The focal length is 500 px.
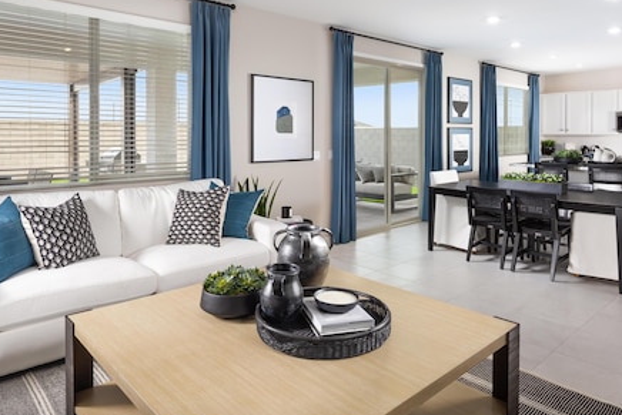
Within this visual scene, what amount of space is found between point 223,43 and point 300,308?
3267mm

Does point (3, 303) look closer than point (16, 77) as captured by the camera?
Yes

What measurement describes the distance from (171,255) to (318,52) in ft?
10.4

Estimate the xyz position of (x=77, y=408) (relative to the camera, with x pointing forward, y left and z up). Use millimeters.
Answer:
(2215, 1009, -869)

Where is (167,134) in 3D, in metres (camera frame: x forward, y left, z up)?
(4.43, 1.27, 0.65)

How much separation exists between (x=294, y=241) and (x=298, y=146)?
10.6 feet

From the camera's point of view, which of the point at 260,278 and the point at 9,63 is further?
the point at 9,63

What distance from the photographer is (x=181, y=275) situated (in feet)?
10.8

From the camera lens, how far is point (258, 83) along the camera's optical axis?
5.00m

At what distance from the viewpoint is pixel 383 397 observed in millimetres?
1562

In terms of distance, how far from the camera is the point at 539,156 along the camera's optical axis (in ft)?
32.3

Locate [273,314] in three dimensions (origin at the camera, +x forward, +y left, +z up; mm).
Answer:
(1991, 148, -420)

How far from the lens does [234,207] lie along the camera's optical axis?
4064 mm

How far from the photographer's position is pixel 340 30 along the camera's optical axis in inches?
223

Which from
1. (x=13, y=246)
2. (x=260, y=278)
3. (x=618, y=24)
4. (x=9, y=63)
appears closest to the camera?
(x=260, y=278)

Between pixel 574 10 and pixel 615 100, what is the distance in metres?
4.78

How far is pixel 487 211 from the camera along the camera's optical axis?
4.90 metres

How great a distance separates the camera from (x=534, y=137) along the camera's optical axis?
31.4 ft

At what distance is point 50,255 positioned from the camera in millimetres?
3014

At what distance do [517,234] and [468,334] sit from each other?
303cm

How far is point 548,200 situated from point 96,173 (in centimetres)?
379

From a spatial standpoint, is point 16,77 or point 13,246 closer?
point 13,246

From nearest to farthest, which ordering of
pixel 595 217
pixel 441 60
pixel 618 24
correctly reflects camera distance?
pixel 595 217 → pixel 618 24 → pixel 441 60
